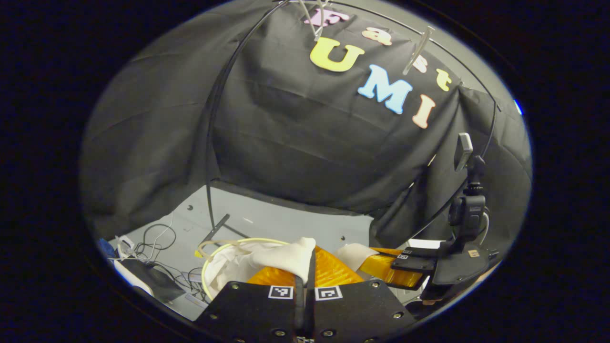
Tell me if the spot at pixel (421, 133) is nearer to the camera than 400 millimeters. Write 1 for yes and 0 for no. -> 0
What's the depth to the spot at pixel (366, 104), in mm? Just the number. -> 751
Depth to the spot at pixel (348, 182), please. I need it in mm. Just the number. -> 1032
From where this photo was taken, how far away is the spot at pixel (305, 148), in mm? Just the number. -> 913
From where this photo was taken, how far away is the spot at pixel (281, 265), in mm? Just the number. -> 90
Can you tell how far the spot at pixel (397, 125) is from the camera, in mm? Just the number. -> 790
Find the real distance, not the image one, between the spot at pixel (421, 133) and the spot at pixel (366, 104). I need it in mm. Just the number. -> 462
